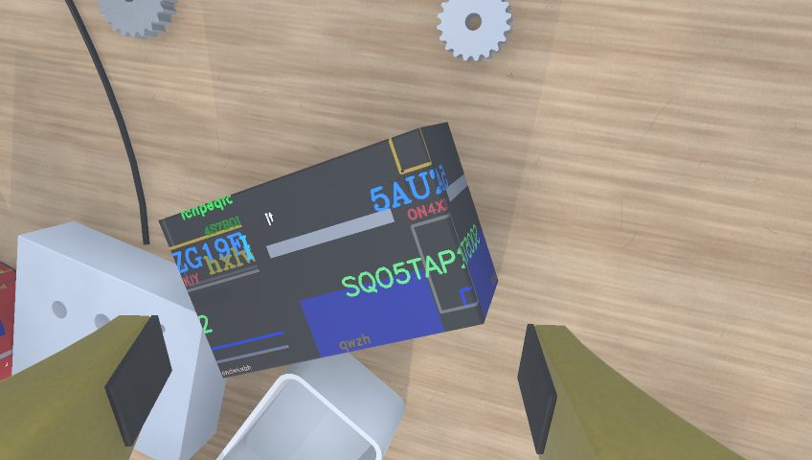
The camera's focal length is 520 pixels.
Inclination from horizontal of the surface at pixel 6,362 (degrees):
90 deg
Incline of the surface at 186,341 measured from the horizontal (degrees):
0 deg
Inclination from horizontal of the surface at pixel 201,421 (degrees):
90 deg
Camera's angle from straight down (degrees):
21 deg
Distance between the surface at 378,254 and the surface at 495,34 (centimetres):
10 cm
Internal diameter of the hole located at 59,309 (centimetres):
1 cm
